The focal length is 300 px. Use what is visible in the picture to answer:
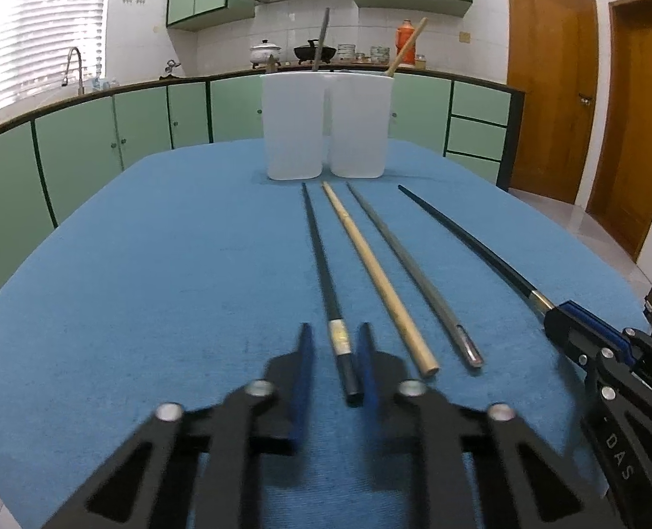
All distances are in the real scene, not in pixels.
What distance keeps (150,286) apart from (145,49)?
2.511m

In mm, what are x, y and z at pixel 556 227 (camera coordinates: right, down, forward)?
(244, -39, 244)

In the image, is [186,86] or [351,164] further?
[186,86]

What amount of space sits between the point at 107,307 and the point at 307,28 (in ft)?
8.282

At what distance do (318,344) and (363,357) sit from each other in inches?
1.11

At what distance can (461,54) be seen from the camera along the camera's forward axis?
1623 millimetres

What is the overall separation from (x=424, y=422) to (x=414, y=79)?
5.973ft

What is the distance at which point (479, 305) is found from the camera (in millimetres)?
148

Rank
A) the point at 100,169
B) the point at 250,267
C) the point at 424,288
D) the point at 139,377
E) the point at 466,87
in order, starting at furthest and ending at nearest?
1. the point at 466,87
2. the point at 100,169
3. the point at 250,267
4. the point at 424,288
5. the point at 139,377

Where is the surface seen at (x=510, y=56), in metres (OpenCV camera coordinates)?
(1.379, -1.585, 1.494)

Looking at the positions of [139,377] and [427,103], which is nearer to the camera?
[139,377]

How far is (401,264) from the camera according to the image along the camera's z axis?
7.07 inches

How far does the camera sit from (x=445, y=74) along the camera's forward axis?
1351mm

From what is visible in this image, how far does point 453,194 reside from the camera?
29.6cm

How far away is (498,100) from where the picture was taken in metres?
1.326

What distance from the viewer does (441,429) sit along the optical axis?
60 mm

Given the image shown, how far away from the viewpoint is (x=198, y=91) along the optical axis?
167.1cm

